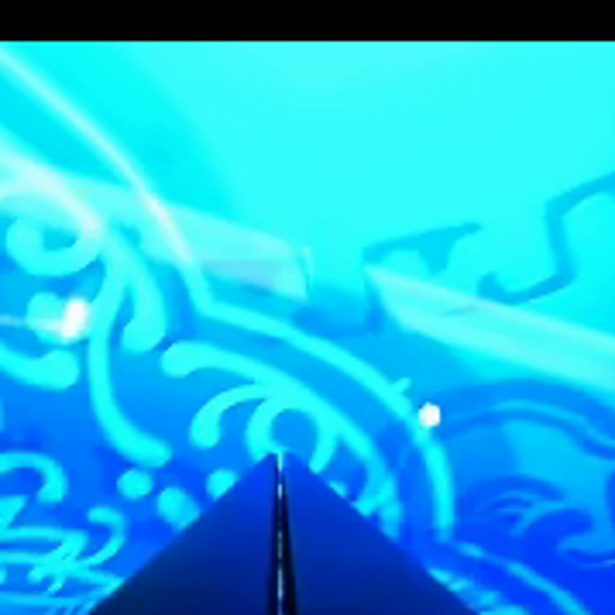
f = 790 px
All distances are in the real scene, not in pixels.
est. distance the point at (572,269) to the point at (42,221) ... 163 mm
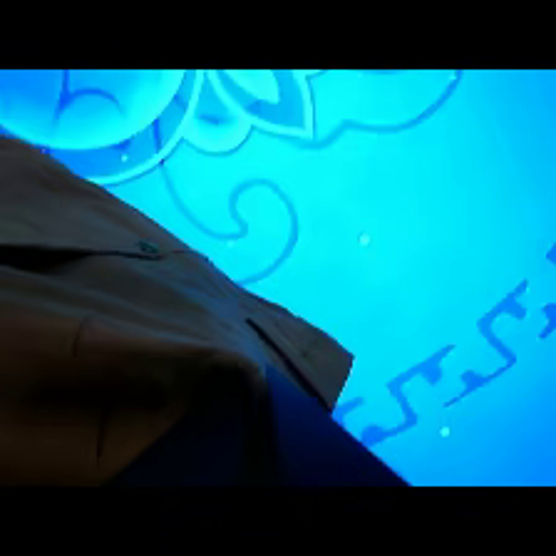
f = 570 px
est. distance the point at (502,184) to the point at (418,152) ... 49 mm
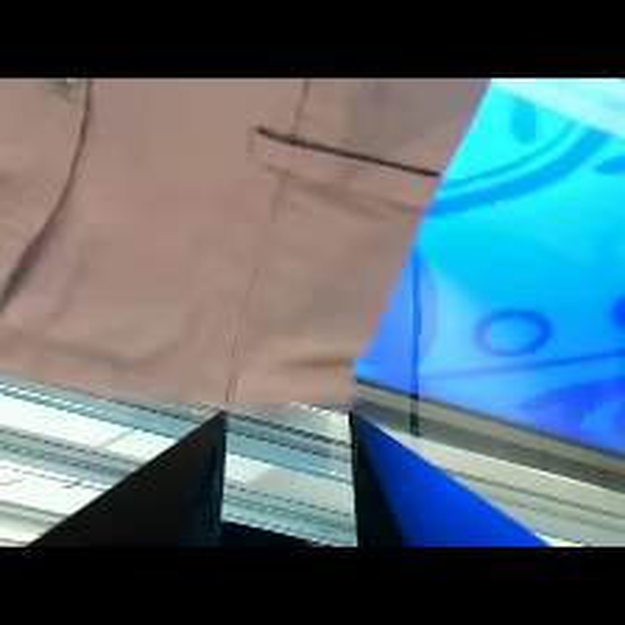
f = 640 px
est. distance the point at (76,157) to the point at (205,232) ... 60 mm
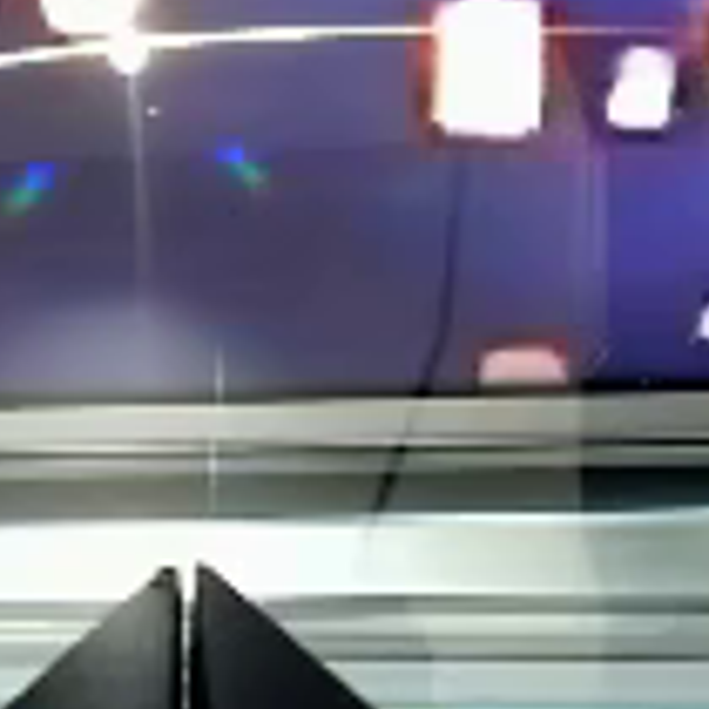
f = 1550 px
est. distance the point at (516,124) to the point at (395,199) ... 25 mm
